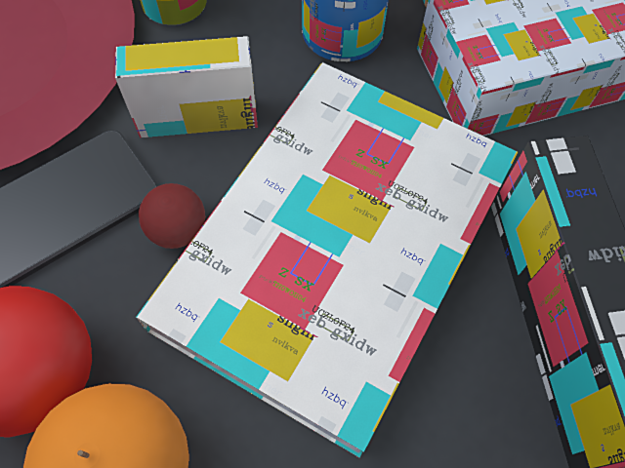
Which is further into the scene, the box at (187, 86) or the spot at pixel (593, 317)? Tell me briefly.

the box at (187, 86)

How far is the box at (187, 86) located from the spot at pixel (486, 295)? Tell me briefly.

Just about 24.2cm.

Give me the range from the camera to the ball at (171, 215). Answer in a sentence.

I'd say 39.5cm.

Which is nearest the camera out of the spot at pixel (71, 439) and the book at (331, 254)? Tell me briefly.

The spot at pixel (71, 439), I think.

